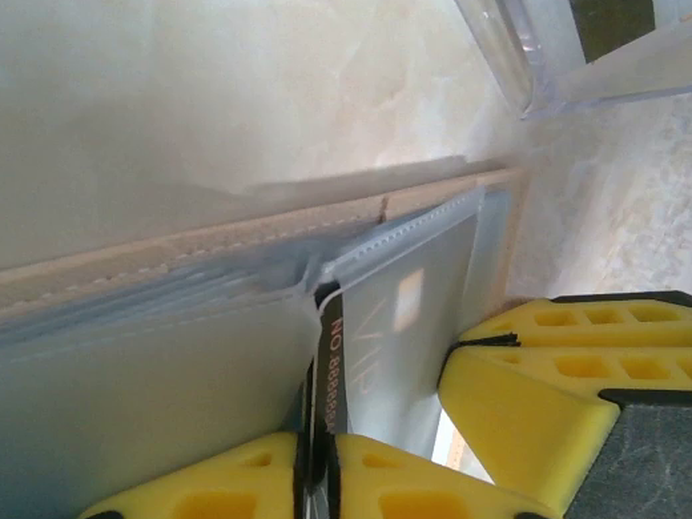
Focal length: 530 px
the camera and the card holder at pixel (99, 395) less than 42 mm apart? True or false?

false

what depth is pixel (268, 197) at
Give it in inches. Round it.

Along the camera's viewing axis, pixel (268, 197) is 3 in out.

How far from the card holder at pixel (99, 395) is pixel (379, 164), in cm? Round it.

A straight line from pixel (379, 164) to the card holder at pixel (99, 395) would be 6 cm long.

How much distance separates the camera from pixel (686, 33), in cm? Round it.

Seen from the camera, pixel (686, 33) lies at a depth of 11 cm.

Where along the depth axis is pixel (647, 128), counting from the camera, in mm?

Measured from the camera, pixel (647, 128) is 213 mm away.

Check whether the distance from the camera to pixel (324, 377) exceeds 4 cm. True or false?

true

